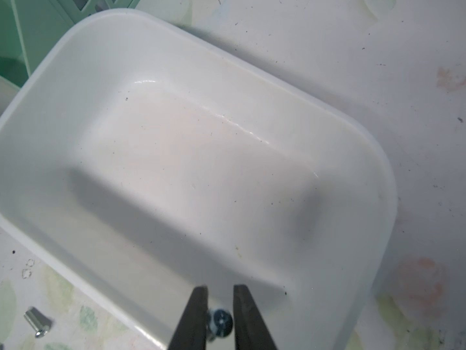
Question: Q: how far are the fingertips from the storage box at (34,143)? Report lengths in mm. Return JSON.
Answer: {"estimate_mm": 170}

